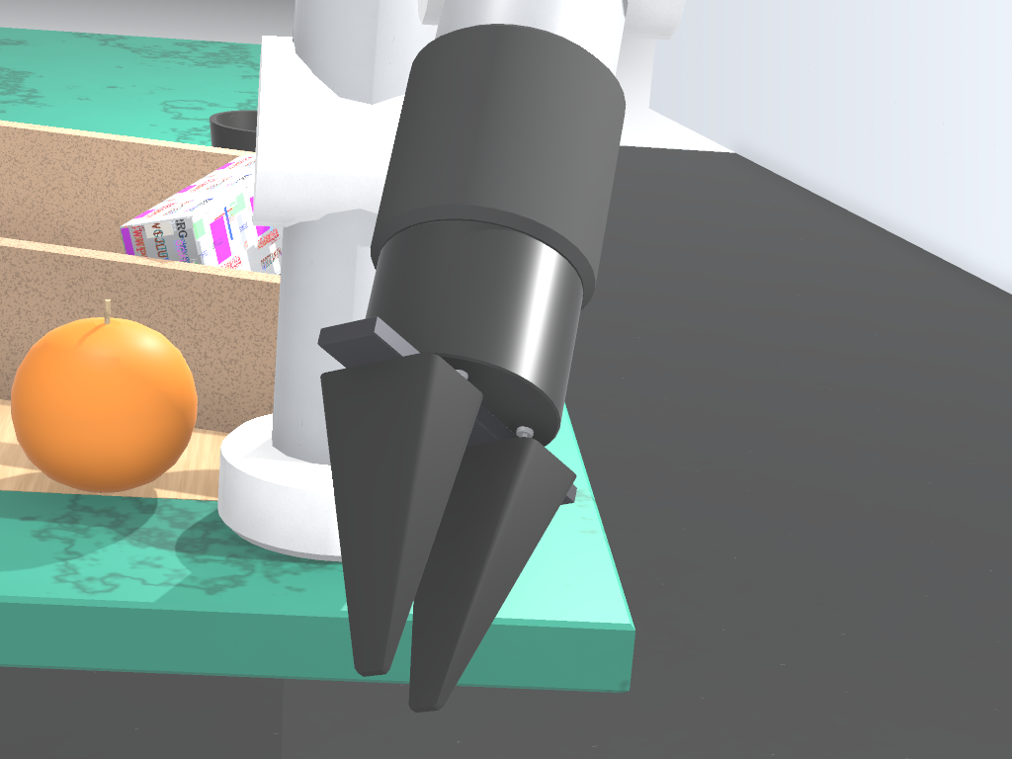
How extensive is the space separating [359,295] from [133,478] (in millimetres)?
133

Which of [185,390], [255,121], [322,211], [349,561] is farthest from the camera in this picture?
[255,121]

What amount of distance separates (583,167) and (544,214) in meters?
0.026

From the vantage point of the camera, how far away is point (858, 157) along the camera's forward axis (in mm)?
5207

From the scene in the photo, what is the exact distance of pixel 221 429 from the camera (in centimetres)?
114.9

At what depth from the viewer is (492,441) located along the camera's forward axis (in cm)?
71.9

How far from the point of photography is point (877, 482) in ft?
11.654

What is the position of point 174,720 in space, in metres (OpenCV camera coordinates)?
(-0.351, 0.362, 2.620)

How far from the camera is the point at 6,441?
3.654 ft

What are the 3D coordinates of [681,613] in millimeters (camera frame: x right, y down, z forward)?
(214, 286, 3020)

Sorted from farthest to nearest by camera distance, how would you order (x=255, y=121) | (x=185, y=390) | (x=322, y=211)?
(x=255, y=121)
(x=185, y=390)
(x=322, y=211)

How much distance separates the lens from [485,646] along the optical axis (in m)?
0.964

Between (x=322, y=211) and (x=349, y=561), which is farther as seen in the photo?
(x=322, y=211)

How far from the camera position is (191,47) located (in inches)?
83.32

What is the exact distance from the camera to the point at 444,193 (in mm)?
718

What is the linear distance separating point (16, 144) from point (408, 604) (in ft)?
2.607

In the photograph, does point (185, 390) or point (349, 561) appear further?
point (185, 390)

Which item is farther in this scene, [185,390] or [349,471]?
[185,390]

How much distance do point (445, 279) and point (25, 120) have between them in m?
1.135

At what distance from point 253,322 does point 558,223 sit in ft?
1.418

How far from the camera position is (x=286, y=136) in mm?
960

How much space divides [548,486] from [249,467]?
0.312 metres

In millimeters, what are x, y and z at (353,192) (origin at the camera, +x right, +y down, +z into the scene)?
(-60, -74, 971)
